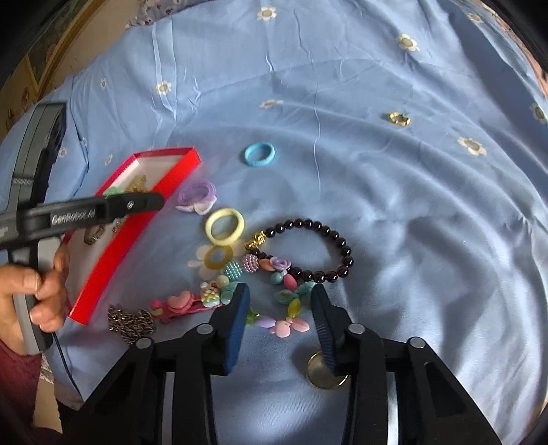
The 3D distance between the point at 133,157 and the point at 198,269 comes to 36 cm.
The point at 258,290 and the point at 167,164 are 30 cm apart.
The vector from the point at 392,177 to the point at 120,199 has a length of 22 cm.
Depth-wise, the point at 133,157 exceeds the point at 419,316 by 26 cm.
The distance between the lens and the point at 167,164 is 31 cm.
